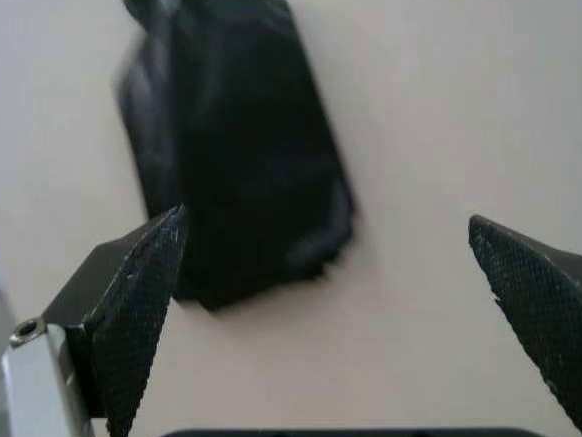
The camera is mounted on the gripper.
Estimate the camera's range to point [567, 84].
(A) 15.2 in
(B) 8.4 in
(A)

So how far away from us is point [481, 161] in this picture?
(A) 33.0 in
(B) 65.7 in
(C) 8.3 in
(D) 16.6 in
(D)

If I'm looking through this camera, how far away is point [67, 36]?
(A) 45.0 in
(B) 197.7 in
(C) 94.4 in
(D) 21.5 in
(D)

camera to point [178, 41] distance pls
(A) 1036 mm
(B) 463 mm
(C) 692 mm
(B)

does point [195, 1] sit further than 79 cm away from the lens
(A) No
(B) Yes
(A)

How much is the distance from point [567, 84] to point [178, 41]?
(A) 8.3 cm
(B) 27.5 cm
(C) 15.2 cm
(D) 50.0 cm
(D)

